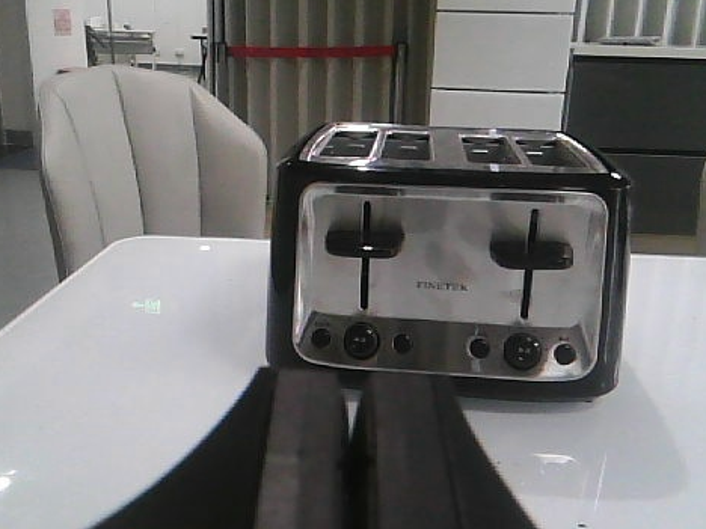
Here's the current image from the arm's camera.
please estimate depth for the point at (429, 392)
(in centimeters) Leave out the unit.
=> 10.9
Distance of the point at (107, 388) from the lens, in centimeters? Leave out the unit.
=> 55.1
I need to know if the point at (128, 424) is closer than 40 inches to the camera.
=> yep
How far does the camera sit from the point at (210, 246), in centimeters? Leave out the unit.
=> 88.7
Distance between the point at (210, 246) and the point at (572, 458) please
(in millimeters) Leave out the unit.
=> 535
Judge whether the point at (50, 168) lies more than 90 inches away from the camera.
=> nope
